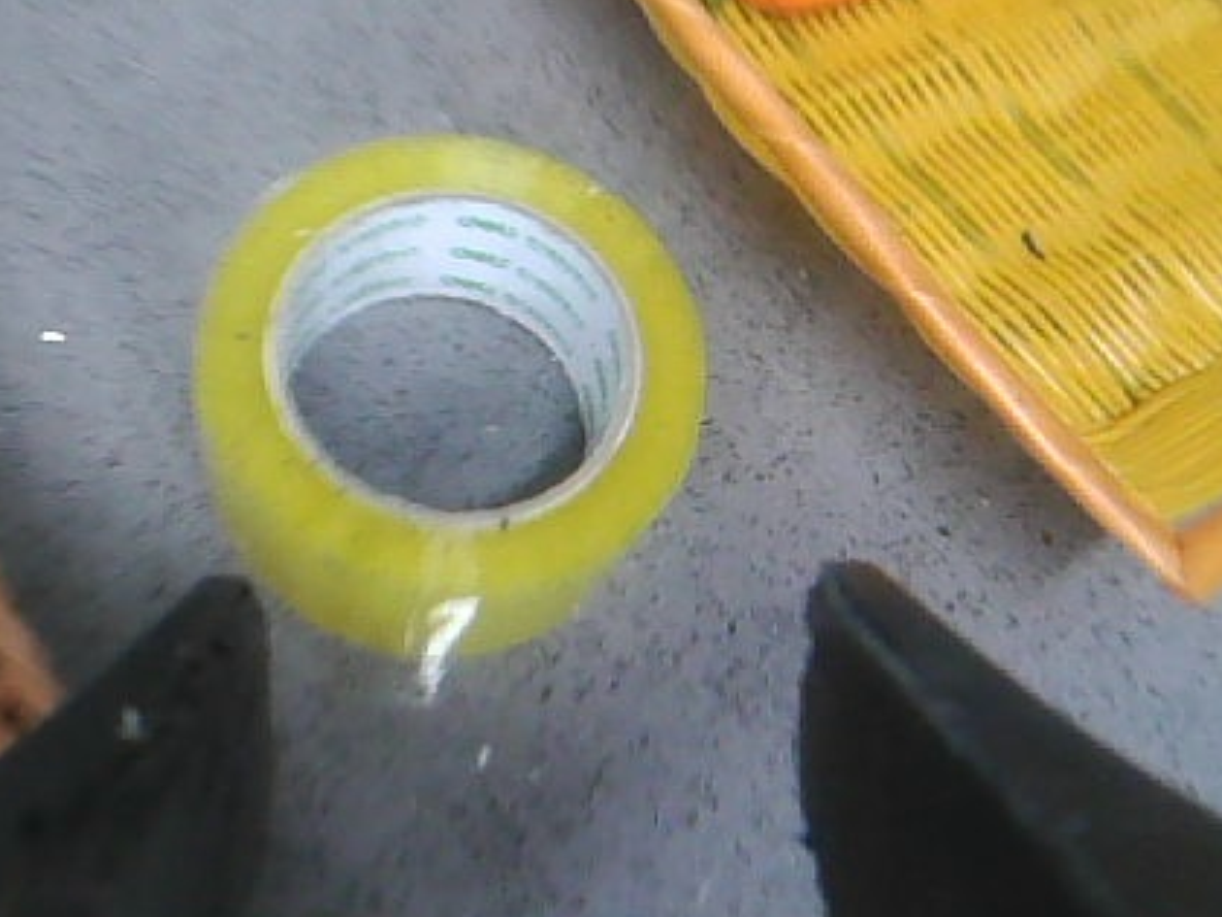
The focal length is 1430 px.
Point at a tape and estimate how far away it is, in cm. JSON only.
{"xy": [484, 222], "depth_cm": 33.3}
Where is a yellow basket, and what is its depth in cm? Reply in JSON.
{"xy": [1136, 202], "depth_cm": 40.9}
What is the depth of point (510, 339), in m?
0.368
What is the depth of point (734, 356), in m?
0.374
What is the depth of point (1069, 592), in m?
0.363
